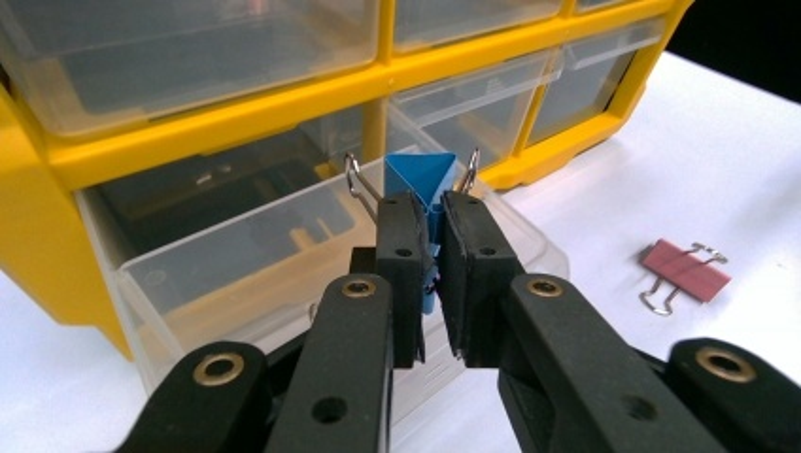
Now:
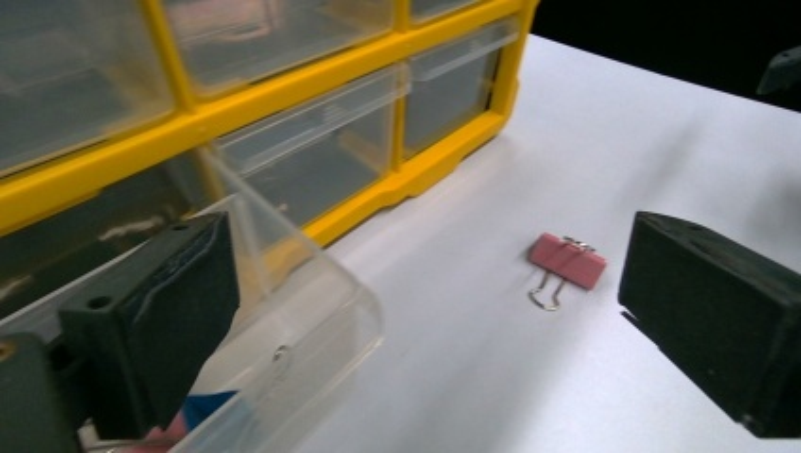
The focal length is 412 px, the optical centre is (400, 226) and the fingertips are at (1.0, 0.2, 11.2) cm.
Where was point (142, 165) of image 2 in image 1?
[337, 106]
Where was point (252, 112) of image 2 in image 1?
[429, 73]
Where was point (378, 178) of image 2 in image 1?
[498, 161]
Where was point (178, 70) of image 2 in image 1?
[388, 22]
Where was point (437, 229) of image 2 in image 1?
[548, 219]
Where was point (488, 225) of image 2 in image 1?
[599, 223]
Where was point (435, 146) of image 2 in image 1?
[551, 139]
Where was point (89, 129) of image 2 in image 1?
[301, 65]
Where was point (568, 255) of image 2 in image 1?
[688, 263]
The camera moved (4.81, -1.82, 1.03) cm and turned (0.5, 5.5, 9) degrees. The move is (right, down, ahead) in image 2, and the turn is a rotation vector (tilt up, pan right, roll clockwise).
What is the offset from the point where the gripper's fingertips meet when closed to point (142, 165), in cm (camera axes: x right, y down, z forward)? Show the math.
Match in image 1: (337, 106)
Lens distortion: small
With the camera's turn undone = (337, 106) rotated by (-0.5, -5.5, -9) degrees = (278, 122)
Shift in x = 278 - 142 = 136 px
Pixels from centre = 278 - 400 = -122 px
Depth = (focal length * move right - pixels from centre * move ahead) / shift = (412 * 4.81 - (-122) * 1.03) / 136 = (1981.72 - (-125.66)) / 136 = 2107.38 / 136 = 15.5 cm
Right of the camera = (x - centre x) * depth / focal length = (142 - 400) * 15.5 / 412 = -9.7 cm
Down from the camera = (y - centre y) * depth / focal length = (165 - 226) * 15.5 / 412 = -2.3 cm
From the fingertips = (right, down, depth) - fingertips = (-9.7, -2.3, 15.5) - (1.0, 0.2, 11.2) = (-10.7, -2.5, 4.3) cm
Between the fingers? no
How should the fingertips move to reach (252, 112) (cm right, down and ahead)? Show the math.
Match in image 1: (429, 73)
Lens distortion: small
With the camera's turn undone = (429, 73) rotated by (-0.5, -5.5, -9) degrees = (366, 77)
Shift in x = 366 - 252 = 114 px
Pixels from centre = 366 - 400 = -34 px
Depth = (focal length * move right - pixels from centre * move ahead) / shift = (412 * 4.81 - (-34) * 1.03) / 114 = (1981.72 - (-35.02)) / 114 = 2016.74 / 114 = 17.7 cm
Right of the camera = (x - centre x) * depth / focal length = (252 - 400) * 17.7 / 412 = -6.4 cm
Down from the camera = (y - centre y) * depth / focal length = (112 - 226) * 17.7 / 412 = -4.9 cm
From the fingertips = (right, down, depth) - fingertips = (-6.4, -4.9, 17.7) - (1.0, 0.2, 11.2) = (-7.4, -5.1, 6.5) cm
Between the fingers? no
